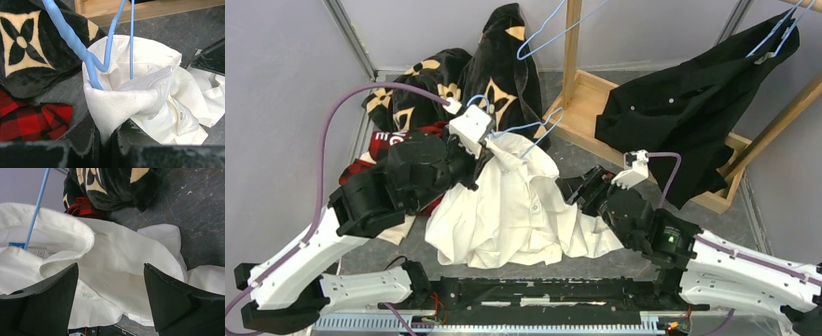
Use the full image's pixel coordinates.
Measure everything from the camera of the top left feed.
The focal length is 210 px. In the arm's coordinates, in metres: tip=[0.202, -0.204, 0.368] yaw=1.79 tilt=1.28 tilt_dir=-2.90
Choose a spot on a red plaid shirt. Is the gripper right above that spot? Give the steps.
Red plaid shirt: at (6, 118)
Where the gripper would land: (106, 102)
Offset right in the image ~ -0.235 m
Offset up in the image ~ 0.044 m, ignoring height (the point only appears below the landing spot because of the viewpoint)
Image right, in the arm's axes = (cos(yaw), sin(yaw)) = (cos(1.79), sin(1.79)) = (-0.217, 0.976)
Image up, in the arm's axes = (-sin(yaw), cos(yaw)) = (-0.976, -0.217)
Move = offset right * image right + offset up * image up = -0.235 * (-0.217, 0.976) + 0.044 * (-0.976, -0.217) = (0.008, -0.239) m
New position = tip + move = (0.202, -0.204) + (0.008, -0.239) = (0.210, -0.443) m
Length of the move = sqrt(0.008**2 + (-0.239)**2) = 0.239 m
Lined up (within 0.02 m)? 0.239 >= 0.02, so no
